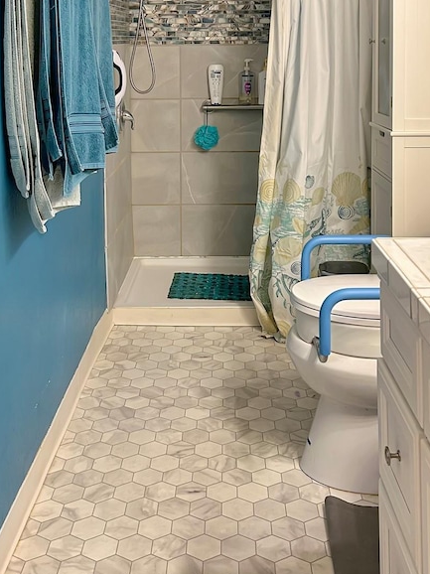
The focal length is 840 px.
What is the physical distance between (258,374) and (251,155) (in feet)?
5.87

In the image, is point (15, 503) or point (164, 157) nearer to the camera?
point (15, 503)

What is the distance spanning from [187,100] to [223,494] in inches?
111

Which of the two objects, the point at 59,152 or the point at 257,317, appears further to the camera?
the point at 257,317

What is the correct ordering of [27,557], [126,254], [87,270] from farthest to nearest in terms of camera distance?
[126,254] > [87,270] > [27,557]

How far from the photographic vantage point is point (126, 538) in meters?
2.16

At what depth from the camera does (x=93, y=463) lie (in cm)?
259

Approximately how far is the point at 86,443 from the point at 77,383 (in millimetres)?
412

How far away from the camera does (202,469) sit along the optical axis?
8.34 ft

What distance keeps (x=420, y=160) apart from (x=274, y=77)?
0.91m

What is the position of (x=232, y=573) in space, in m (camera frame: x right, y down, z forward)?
(0.04, 0.68, 2.01)

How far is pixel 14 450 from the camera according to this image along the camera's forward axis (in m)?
2.15

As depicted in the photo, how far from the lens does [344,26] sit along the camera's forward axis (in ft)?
11.6

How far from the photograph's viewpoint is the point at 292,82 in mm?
3596

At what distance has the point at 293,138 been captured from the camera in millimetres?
3608

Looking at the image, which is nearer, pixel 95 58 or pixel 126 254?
pixel 95 58

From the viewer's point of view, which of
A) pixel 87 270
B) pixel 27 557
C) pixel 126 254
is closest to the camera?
pixel 27 557

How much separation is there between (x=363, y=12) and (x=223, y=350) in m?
1.55

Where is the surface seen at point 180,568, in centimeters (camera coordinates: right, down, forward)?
(-8, 68, 203)

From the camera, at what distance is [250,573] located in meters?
2.01

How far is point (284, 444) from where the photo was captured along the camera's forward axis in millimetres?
2710

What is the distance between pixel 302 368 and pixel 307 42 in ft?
5.54

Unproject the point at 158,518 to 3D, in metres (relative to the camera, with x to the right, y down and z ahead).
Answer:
(-0.15, 0.62, 2.26)
